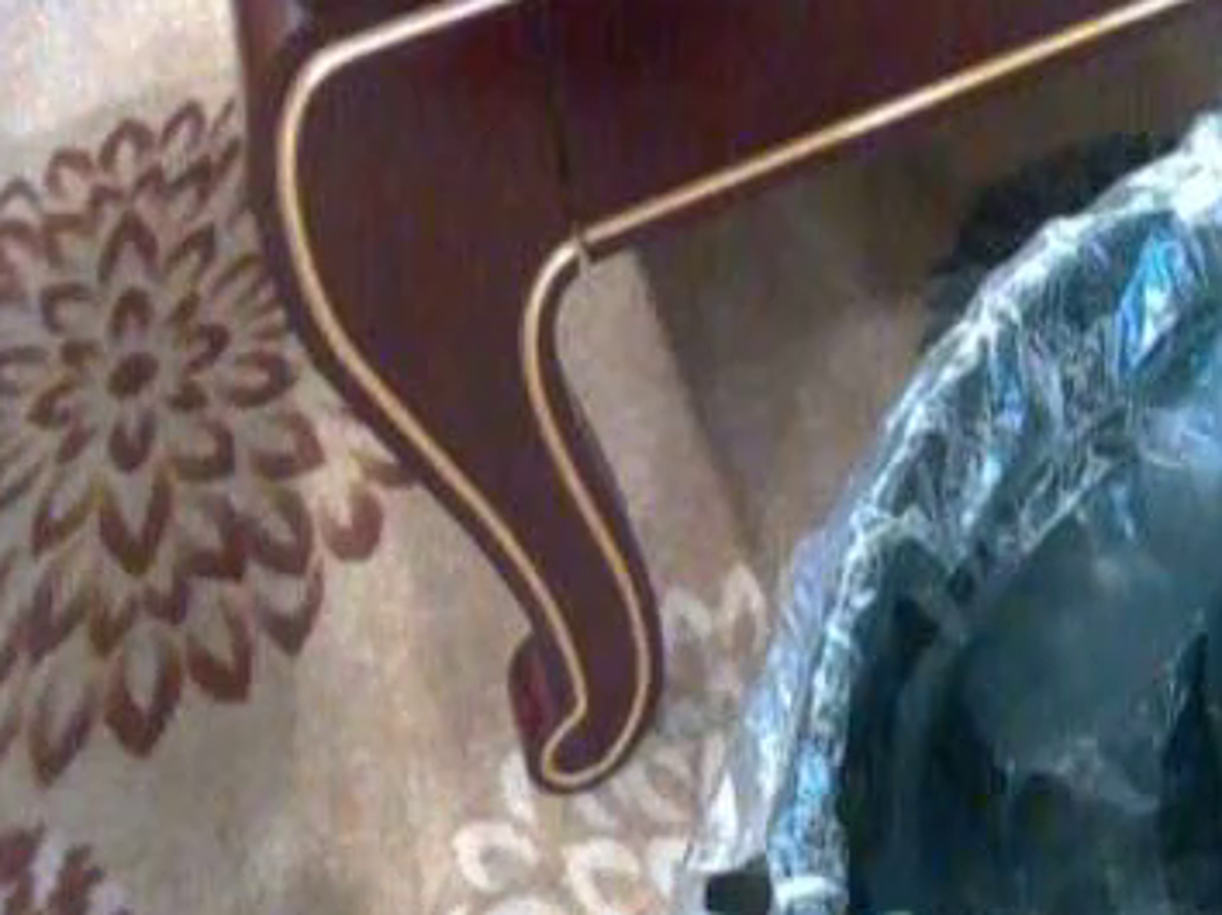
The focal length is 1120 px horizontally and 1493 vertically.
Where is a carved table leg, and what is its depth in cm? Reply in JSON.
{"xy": [422, 257], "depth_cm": 46.4}
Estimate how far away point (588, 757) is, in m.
0.713
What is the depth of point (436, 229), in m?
0.459
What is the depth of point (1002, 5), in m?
0.499
